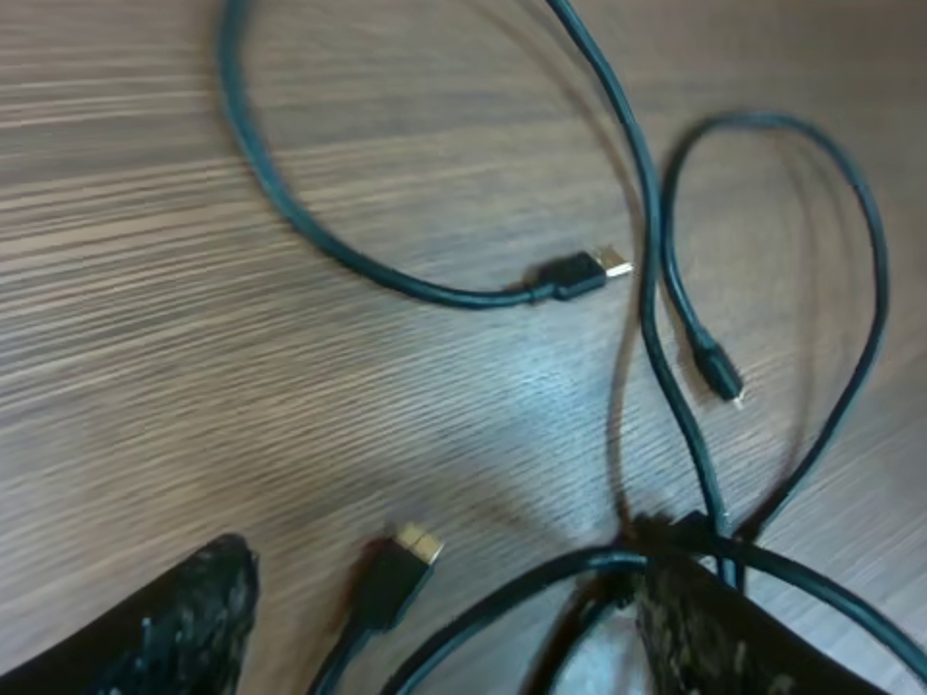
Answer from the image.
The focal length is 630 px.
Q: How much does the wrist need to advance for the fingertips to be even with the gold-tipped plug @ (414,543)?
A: I'd say 0.067 m.
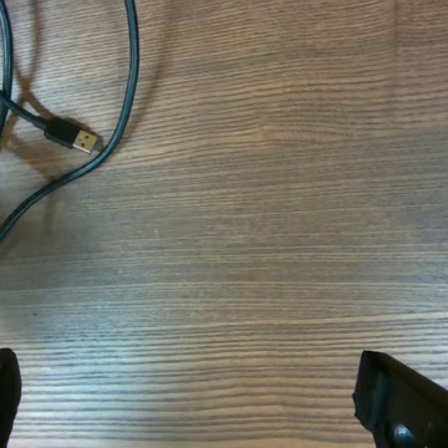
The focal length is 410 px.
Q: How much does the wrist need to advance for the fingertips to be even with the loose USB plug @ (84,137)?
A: I'd say 0.192 m.
